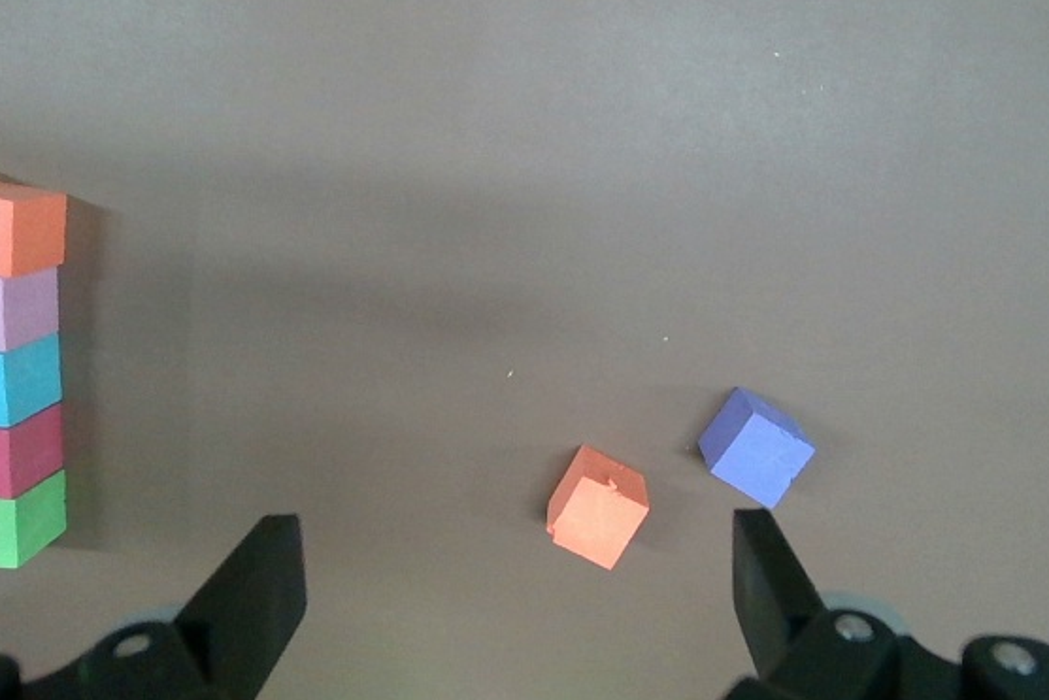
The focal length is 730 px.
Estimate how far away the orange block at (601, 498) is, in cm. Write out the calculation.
Real size ≈ 8.0 cm
Edge pixels: (574, 553), (620, 462)
Size in the image = √((620 − 574)² + (553 − 462)²) = 102 px
Distance from the camera = focal length × real size ÷ size in the image = 730 × 8.0 ÷ 102 = 57.3 cm
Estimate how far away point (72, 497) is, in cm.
63.4
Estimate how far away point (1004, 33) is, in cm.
55.0
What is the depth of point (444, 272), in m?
0.591
